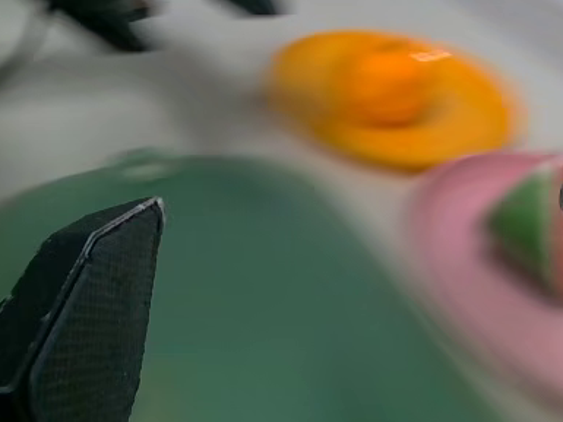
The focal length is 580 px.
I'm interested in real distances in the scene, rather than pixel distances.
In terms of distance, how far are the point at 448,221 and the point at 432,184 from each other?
1.30 inches

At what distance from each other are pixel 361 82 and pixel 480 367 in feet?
0.741

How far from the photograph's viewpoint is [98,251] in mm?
76

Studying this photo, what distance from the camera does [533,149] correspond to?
17.76 inches

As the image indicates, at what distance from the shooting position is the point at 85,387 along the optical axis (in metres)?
0.070

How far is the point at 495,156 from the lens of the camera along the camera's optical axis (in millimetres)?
421

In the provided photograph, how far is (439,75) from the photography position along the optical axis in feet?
1.695

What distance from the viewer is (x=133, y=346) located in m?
0.088

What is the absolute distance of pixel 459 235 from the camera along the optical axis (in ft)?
1.169

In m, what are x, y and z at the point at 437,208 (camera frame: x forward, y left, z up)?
(0.373, -0.102, 0.002)

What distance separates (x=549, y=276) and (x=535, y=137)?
0.184 metres

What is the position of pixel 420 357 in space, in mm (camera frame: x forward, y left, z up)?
(291, -70, -73)

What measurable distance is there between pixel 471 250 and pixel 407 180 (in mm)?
75

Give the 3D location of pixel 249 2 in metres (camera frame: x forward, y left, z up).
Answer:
(0.321, 0.018, 0.118)

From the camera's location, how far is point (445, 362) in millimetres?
289

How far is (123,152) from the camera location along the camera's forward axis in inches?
15.27

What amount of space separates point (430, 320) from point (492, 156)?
16.8cm
